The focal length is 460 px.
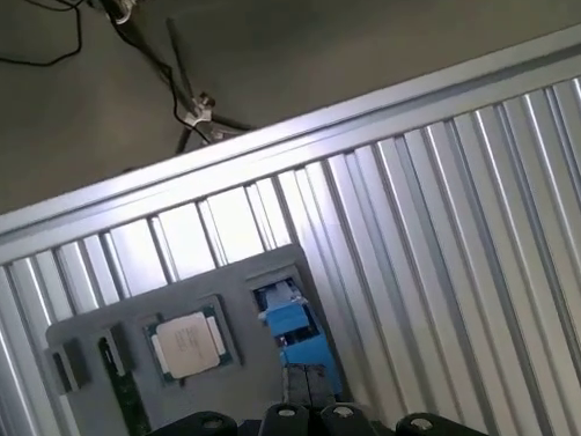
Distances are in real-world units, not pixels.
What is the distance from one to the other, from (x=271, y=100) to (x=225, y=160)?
2.848 feet

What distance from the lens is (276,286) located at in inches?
11.44

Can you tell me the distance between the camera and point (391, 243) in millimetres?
351

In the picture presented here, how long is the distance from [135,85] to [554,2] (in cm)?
110.6

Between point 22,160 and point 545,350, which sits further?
point 22,160

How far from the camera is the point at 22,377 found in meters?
0.34

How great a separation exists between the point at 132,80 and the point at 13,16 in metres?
0.36

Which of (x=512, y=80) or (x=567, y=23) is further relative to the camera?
(x=567, y=23)

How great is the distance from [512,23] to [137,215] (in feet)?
3.99

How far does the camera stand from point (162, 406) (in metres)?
0.33

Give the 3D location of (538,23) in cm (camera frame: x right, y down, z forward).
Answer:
(63.9, -50.1, 121.6)

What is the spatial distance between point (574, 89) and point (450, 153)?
110 millimetres

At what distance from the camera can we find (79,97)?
1179mm

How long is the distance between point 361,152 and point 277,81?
2.903 feet

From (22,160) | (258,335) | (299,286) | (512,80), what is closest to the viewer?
(299,286)

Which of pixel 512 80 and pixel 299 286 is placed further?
pixel 512 80

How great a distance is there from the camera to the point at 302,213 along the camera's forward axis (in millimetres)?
350

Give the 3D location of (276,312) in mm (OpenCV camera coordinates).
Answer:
(-6, 40, 190)

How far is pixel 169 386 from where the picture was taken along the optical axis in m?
0.33

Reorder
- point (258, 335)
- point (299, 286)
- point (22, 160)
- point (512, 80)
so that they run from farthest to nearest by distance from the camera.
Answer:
point (22, 160)
point (512, 80)
point (258, 335)
point (299, 286)

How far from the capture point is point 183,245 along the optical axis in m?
0.34

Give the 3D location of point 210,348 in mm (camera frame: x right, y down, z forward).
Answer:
(-58, 94, 322)

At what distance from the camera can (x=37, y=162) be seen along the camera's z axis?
117.1 centimetres
